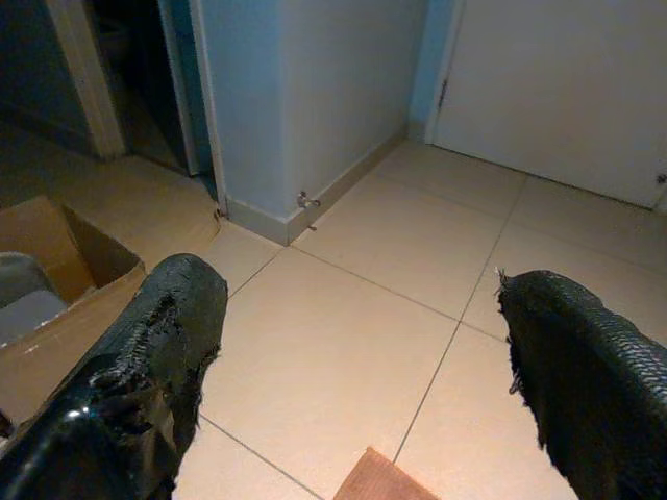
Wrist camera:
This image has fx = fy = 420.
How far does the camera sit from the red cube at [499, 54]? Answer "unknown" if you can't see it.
unknown
